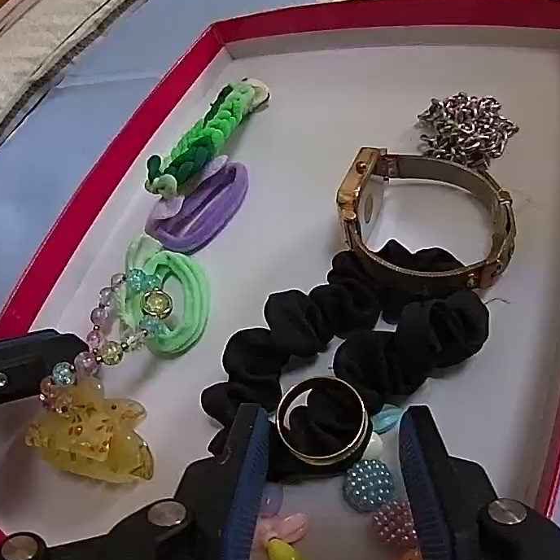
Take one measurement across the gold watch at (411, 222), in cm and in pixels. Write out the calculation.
Actual size: about 5.5 cm
Endpoints: (339, 210), (514, 241)
Size in the image = sqrt((514 - 339)^2 + (241 - 210)^2) = 178 px
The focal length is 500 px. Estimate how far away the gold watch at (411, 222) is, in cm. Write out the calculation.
Distance = focal length * actual size / size in the image = 500 * 5.5 / 178 = 15.4 cm
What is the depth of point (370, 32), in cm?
23.9
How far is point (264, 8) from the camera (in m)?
0.311
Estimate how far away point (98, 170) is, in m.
0.219
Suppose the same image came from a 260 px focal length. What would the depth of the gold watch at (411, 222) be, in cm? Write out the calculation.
Distance = focal length * actual size / size in the image = 260 * 5.5 / 178 = 8.0 cm
